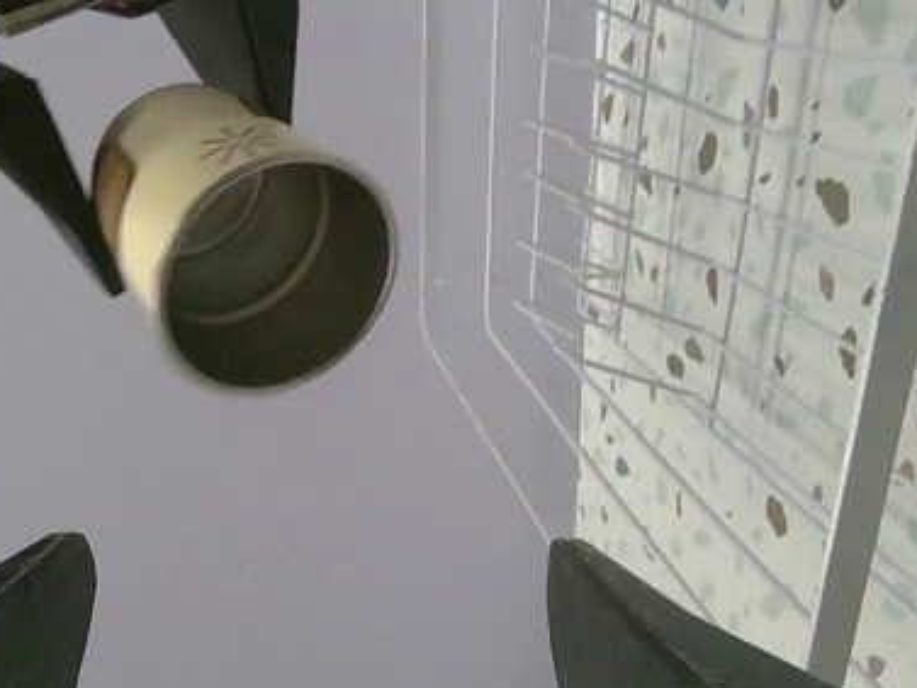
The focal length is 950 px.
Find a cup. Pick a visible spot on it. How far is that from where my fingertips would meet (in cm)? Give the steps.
Where the fingertips would meet: at (318, 553), depth ≈ 14.8 cm
Cup: at (254, 244), depth ≈ 29.8 cm
Ahead = object depth - fingertip depth = 29.8 - 14.8 = 15.0 cm
Right of the fingertips ≈ -2.8 cm
Down from the fingertips ≈ -7.2 cm
Straight-line distance = sqrt(ahead^2 + right^2 + down^2) = sqrt(15.0^2 + (-2.8)^2 + (-7.2)^2) = 16.9 cm
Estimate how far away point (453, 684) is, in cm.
75.8
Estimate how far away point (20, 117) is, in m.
0.28
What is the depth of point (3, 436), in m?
0.62
